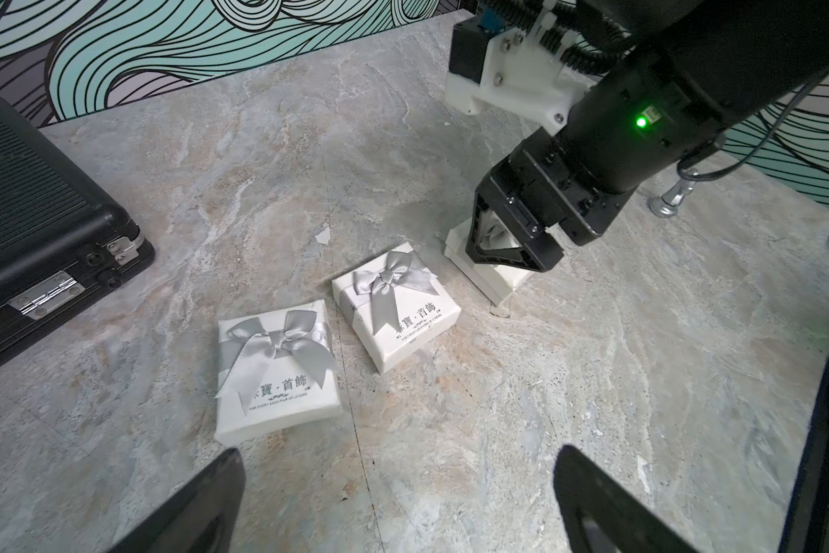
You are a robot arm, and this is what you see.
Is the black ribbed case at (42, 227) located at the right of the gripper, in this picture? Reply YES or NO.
NO
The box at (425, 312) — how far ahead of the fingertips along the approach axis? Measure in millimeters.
141 millimeters
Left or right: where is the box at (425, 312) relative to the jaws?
Right
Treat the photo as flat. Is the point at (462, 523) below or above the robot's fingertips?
Below
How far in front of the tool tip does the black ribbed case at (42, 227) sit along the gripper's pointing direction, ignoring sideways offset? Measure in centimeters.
14.8 centimeters
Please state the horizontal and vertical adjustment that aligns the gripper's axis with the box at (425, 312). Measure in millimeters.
20 millimeters to the right / 44 millimeters down
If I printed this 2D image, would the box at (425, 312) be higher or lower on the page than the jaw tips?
Higher
